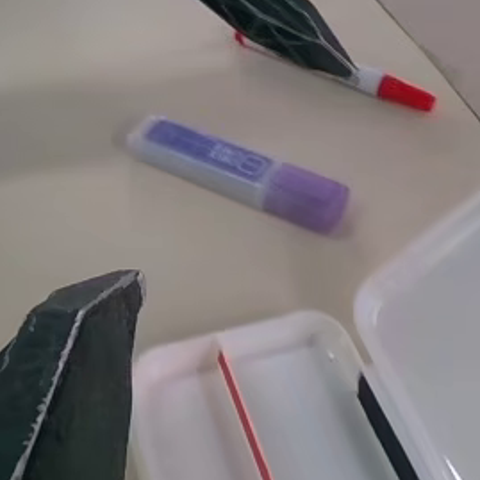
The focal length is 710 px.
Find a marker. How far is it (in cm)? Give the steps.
Pixel: (295, 193)
Edge pixels: (133, 132), (343, 213)
Span in pixels = √((343 − 133)² + (213 − 132)²) = 225 px
True span ≈ 11.2 cm
Distance = focal length × true span / span in pixels = 710 × 11.2 / 225 = 35.3 cm
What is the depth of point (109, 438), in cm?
8.3
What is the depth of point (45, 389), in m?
0.066
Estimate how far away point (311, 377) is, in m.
0.275
